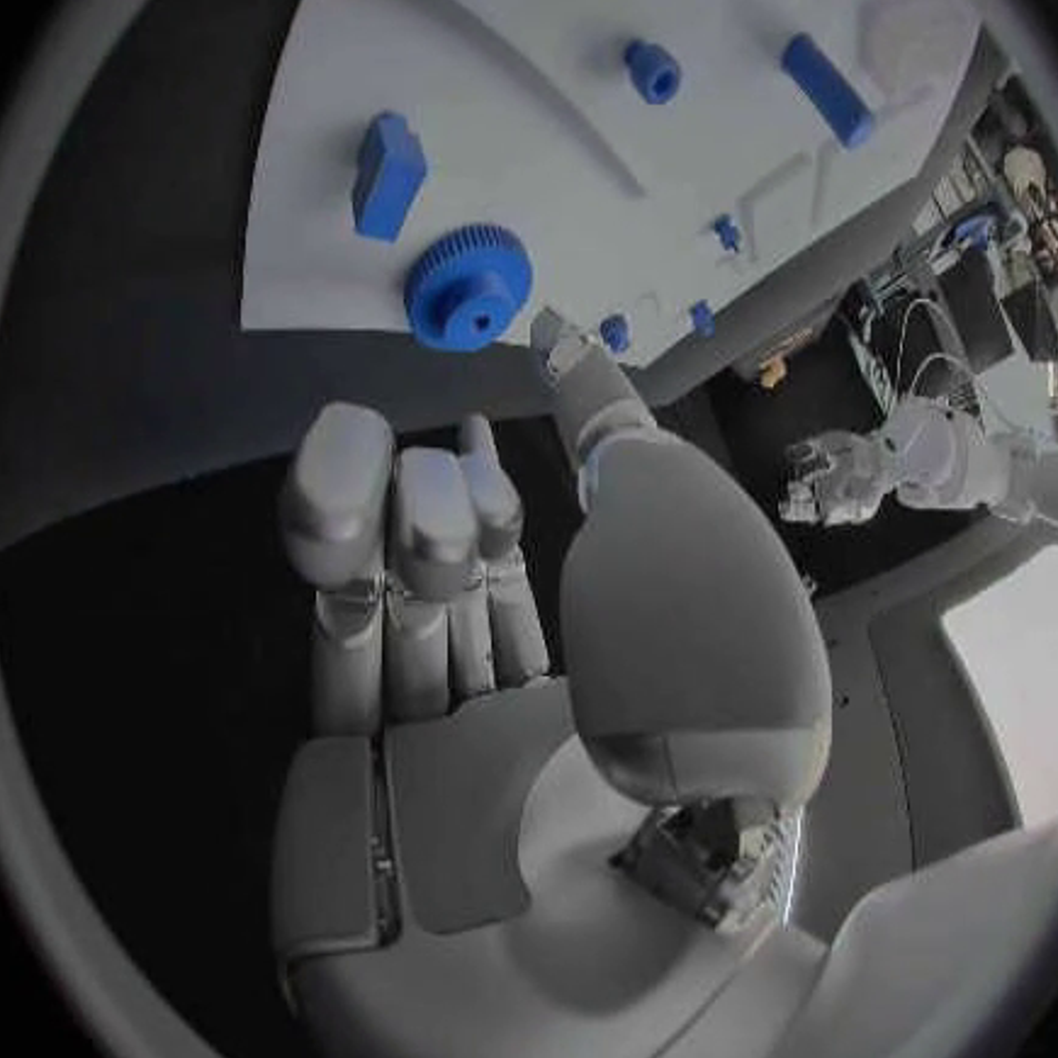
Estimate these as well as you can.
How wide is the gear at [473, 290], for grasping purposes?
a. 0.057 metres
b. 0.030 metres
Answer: a
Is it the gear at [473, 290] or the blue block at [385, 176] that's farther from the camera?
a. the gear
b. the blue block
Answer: a
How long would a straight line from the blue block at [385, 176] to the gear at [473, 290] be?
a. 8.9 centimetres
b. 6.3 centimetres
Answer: b
